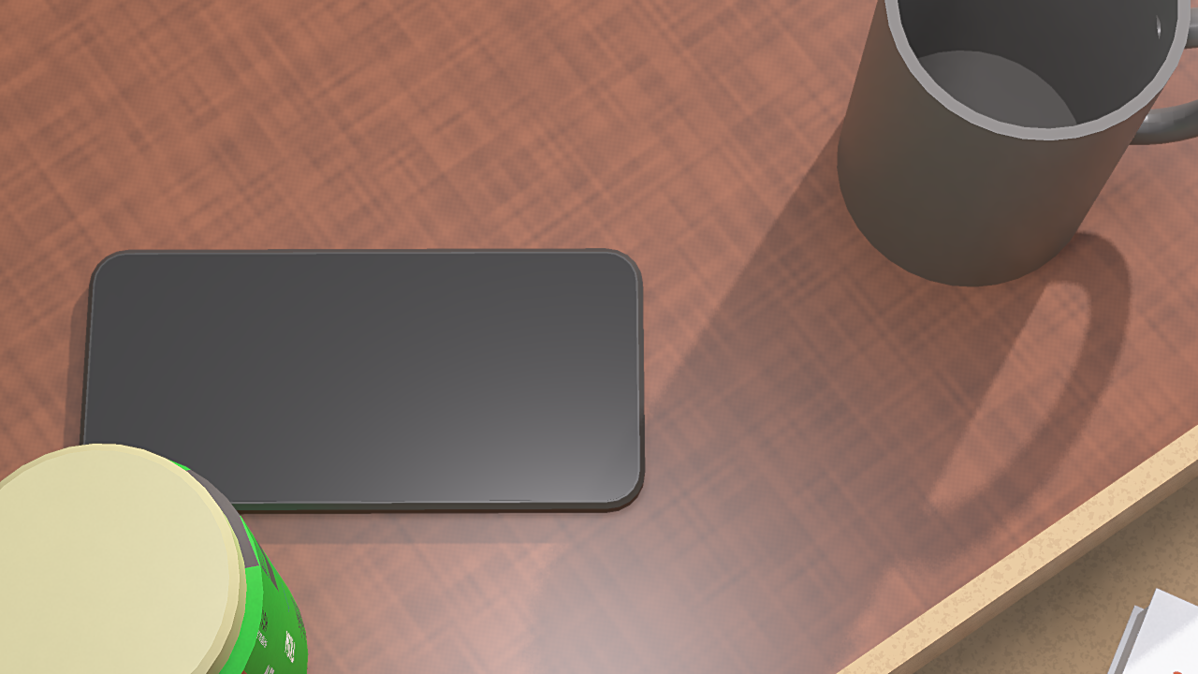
depth check: the surface at (35, 475) vs the surface at (305, 208), which is farther
=> surface at (305, 208)
distance from camera to the surface at (421, 296), in cm? Just the number.
=> 64.1
What's the z-distance of the phone near (376, 375) from the camera, in cm? Just the number.
=> 63.5
Length of the straight line joining the surface at (1126, 77) and the phone near (376, 375), in cm? Just the number.
=> 21.5
Depth to the surface at (261, 174), please. Report lengths in cm. Just the number.
=> 66.0
How far away from the viewer does the surface at (1126, 77) sit, in cm? Just the number.
=> 60.8
